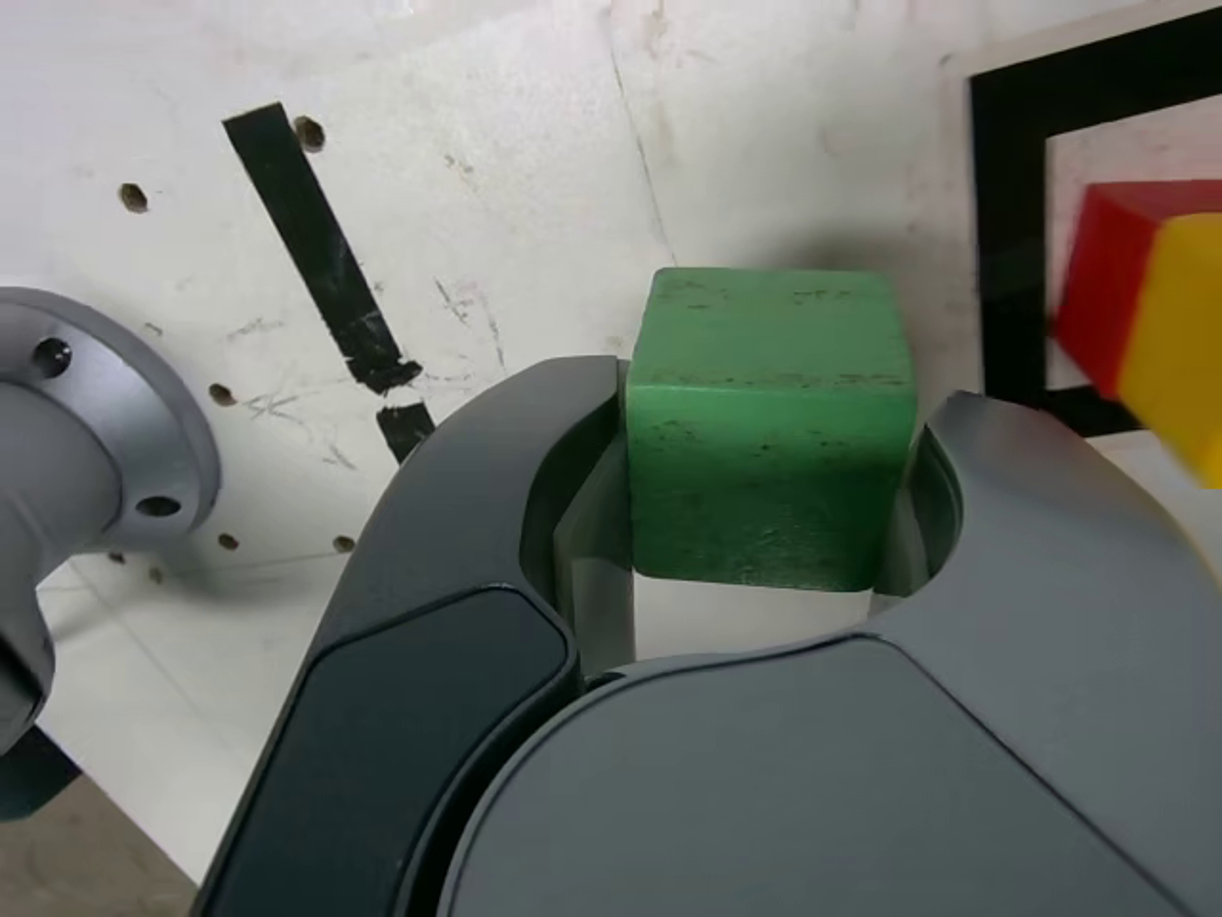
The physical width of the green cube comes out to 0.038 m.
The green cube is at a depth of 0.098 m.
